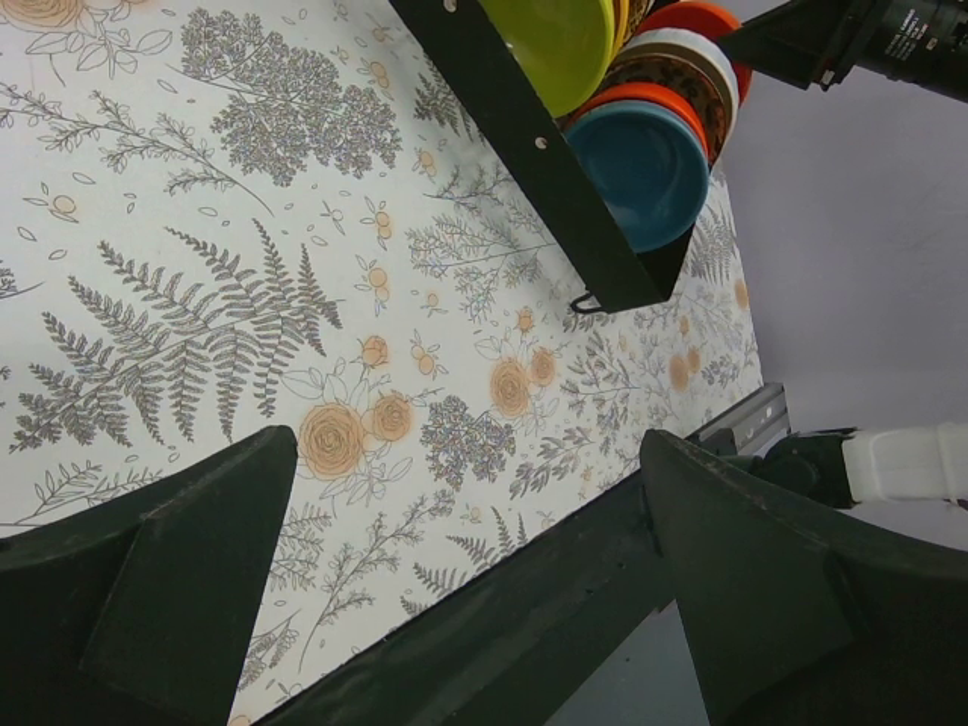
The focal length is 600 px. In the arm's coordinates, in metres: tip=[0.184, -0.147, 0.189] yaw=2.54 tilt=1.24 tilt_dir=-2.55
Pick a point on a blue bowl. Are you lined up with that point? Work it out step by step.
Blue bowl: pixel (640, 155)
Going straight down, the gripper lands at: (196, 459)
Gap right in the image ~ 0.261 m
Gap up in the image ~ 0.226 m
Image right, in the arm's axes = (cos(yaw), sin(yaw)) = (cos(2.54), sin(2.54)) = (-0.824, 0.566)
Image up, in the arm's axes = (-sin(yaw), cos(yaw)) = (-0.566, -0.824)
Move = gap right * image right + gap up * image up = 0.261 * (-0.824, 0.566) + 0.226 * (-0.566, -0.824) = (-0.343, -0.038) m
New position = tip + move = (0.184, -0.147) + (-0.343, -0.038) = (-0.159, -0.185) m
Length of the move = sqrt((-0.343)**2 + (-0.038)**2) = 0.345 m
Lined up (within 0.02 m)? 0.345 >= 0.02, so no
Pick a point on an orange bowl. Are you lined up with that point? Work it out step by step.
Orange bowl: pixel (629, 91)
Going straight down, the gripper lands at: (196, 459)
Gap right in the image ~ 0.228 m
Gap up in the image ~ 0.256 m
Image right, in the arm's axes = (cos(yaw), sin(yaw)) = (cos(2.54), sin(2.54)) = (-0.824, 0.566)
Image up, in the arm's axes = (-sin(yaw), cos(yaw)) = (-0.566, -0.824)
Move = gap right * image right + gap up * image up = 0.228 * (-0.824, 0.566) + 0.256 * (-0.566, -0.824) = (-0.333, -0.082) m
New position = tip + move = (0.184, -0.147) + (-0.333, -0.082) = (-0.149, -0.229) m
Length of the move = sqrt((-0.333)**2 + (-0.082)**2) = 0.343 m
Lined up (within 0.02 m)? 0.343 >= 0.02, so no
